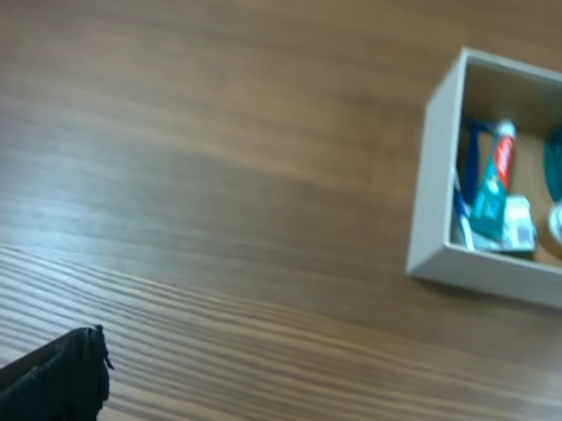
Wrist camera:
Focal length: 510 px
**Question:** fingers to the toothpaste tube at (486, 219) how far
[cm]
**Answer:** About 38.3 cm.

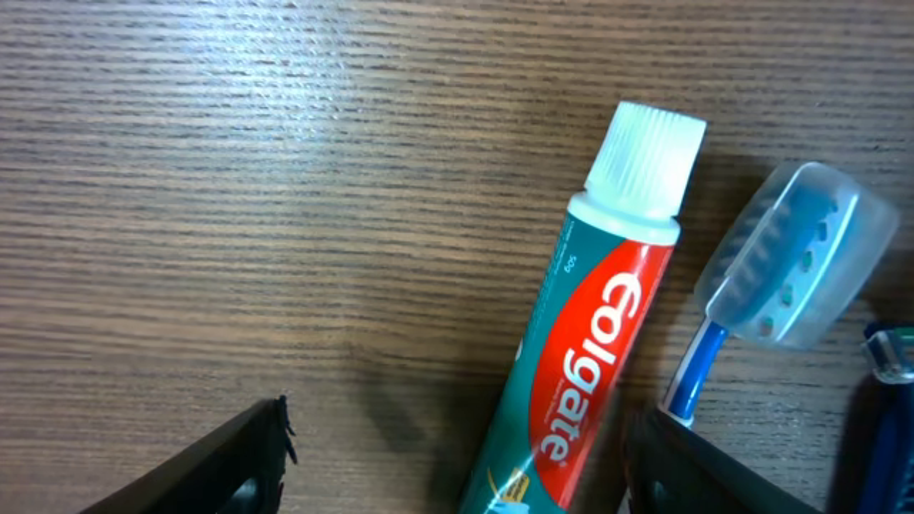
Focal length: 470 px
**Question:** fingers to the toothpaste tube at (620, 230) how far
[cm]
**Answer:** About 5.0 cm.

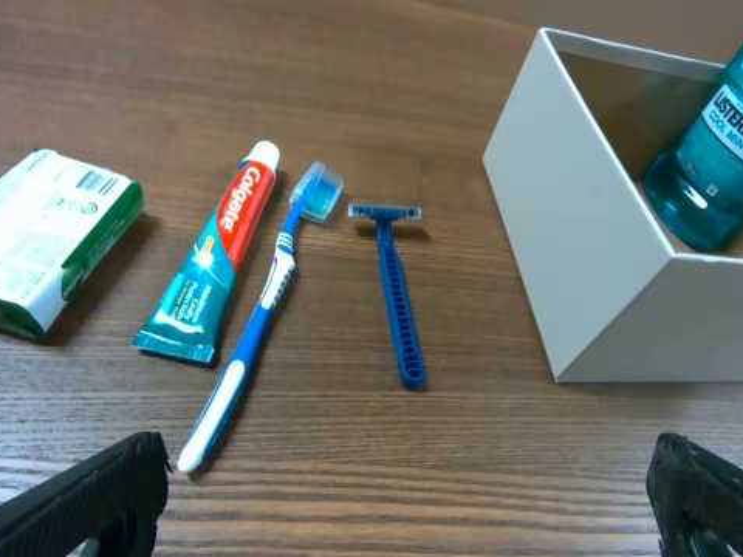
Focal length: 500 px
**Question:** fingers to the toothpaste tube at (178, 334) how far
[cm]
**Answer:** About 16.3 cm.

